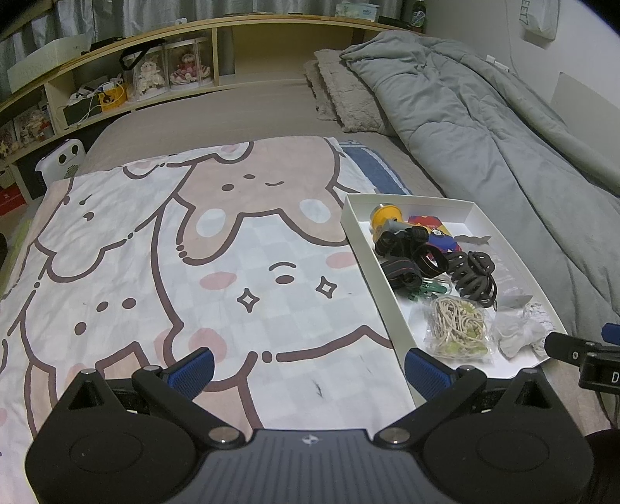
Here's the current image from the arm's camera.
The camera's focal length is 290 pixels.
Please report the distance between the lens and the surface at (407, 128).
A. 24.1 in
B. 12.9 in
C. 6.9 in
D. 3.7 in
A
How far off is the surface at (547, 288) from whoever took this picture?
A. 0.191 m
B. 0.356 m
B
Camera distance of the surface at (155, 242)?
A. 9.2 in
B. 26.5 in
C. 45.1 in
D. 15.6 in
D
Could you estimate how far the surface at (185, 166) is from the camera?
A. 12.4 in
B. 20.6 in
B
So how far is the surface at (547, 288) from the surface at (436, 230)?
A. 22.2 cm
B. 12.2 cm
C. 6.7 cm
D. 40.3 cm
A
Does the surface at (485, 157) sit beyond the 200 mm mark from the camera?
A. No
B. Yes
B
